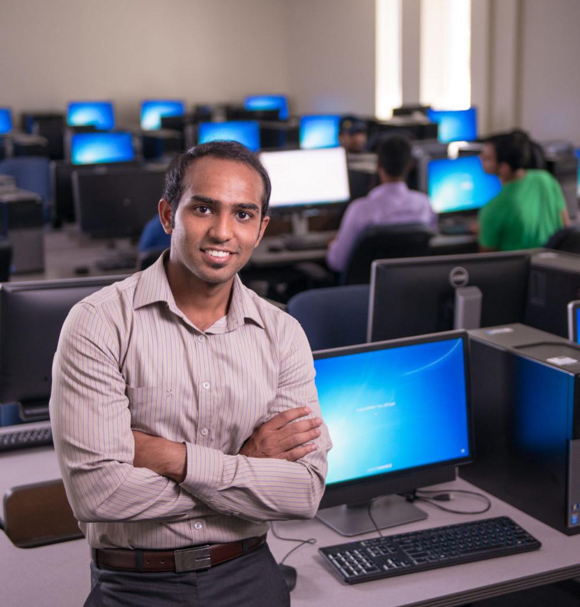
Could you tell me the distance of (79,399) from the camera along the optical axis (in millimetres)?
1457

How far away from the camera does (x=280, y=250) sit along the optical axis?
506 centimetres

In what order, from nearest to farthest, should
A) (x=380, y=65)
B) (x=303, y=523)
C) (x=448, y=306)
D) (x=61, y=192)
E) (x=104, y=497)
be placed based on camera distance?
(x=104, y=497)
(x=303, y=523)
(x=448, y=306)
(x=61, y=192)
(x=380, y=65)

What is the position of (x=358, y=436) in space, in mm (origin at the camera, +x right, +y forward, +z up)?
(158, 1993, -304)

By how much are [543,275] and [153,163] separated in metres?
4.41

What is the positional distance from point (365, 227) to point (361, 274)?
33 centimetres

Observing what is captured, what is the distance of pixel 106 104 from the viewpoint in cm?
1085

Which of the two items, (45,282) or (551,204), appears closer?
(45,282)

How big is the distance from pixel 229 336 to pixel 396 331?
96 cm

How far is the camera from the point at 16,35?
1047 centimetres

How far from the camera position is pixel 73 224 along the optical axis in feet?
19.3

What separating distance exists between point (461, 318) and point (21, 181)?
185 inches

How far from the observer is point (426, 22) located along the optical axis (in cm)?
904

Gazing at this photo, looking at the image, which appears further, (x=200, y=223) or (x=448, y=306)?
(x=448, y=306)

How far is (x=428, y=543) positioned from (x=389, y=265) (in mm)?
832

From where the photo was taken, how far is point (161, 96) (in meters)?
11.6

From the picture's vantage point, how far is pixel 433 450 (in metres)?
2.09

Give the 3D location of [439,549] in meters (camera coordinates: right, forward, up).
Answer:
(0.32, 1.87, -0.53)

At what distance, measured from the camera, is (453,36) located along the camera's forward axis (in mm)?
8828

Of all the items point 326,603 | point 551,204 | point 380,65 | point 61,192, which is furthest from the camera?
point 380,65

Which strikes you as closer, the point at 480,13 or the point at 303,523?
the point at 303,523

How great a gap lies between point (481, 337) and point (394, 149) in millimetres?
2514

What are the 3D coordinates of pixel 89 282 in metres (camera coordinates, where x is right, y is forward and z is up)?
(-0.53, 2.29, 0.06)
